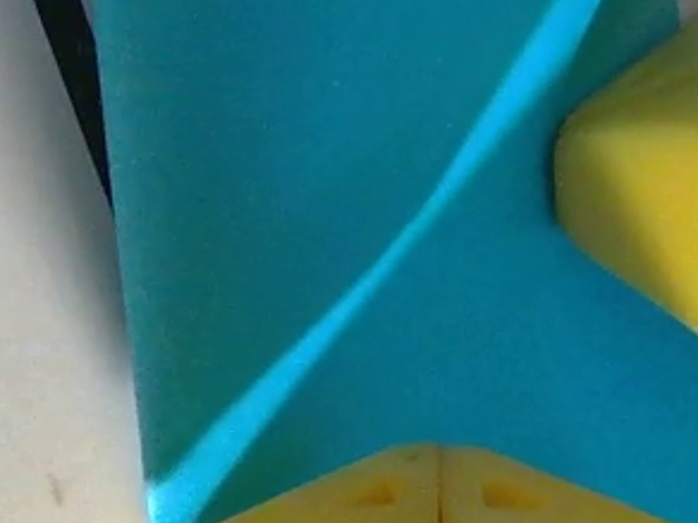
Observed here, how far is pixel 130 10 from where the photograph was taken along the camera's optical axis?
81mm

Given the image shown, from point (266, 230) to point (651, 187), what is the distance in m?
0.046

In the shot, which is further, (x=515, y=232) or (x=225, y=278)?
(x=515, y=232)

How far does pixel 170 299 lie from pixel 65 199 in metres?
0.013

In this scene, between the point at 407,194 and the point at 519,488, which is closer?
the point at 519,488

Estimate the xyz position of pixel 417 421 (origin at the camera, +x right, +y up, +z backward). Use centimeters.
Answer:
(0.8, -1.8, -11.2)

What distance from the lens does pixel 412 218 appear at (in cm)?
10.7

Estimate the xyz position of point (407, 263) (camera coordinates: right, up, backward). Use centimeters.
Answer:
(0.7, 0.0, -10.8)

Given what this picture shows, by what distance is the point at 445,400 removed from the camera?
114 mm

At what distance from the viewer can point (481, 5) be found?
0.106 meters

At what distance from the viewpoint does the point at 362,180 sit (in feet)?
0.329

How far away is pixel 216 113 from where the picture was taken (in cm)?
8.6

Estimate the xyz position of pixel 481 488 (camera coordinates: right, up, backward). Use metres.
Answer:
(0.012, -0.019, -0.083)

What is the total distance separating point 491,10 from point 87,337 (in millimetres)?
57

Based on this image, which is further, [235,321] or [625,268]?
[625,268]

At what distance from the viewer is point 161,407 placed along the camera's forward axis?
0.093 metres

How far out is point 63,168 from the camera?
86 mm

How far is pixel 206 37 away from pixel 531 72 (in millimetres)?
46

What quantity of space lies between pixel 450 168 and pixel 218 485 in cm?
4.2

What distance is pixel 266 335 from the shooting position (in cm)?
9.7
